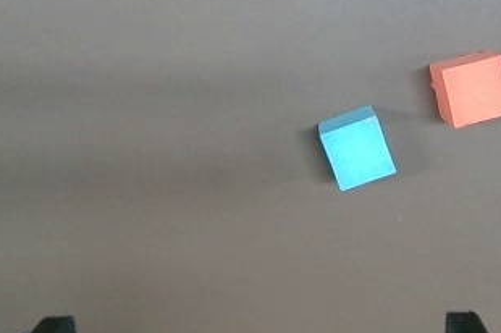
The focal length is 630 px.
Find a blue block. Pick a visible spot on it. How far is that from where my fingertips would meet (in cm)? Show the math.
Where the fingertips would meet: at (263, 322), depth ~ 16.4 cm
Blue block: at (353, 136), depth ~ 61.0 cm
Ahead = object depth - fingertip depth = 61.0 - 16.4 = 44.6 cm
Right of the fingertips ~ 5.8 cm
Down from the fingertips ~ -1.9 cm
Total distance = sqrt(ahead**2 + right**2 + down**2) = sqrt(44.6**2 + 5.8**2 + (-1.9)**2) = 45.0 cm
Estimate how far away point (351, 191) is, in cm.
67.6
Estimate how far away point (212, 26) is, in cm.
64.8
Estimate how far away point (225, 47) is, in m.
0.65
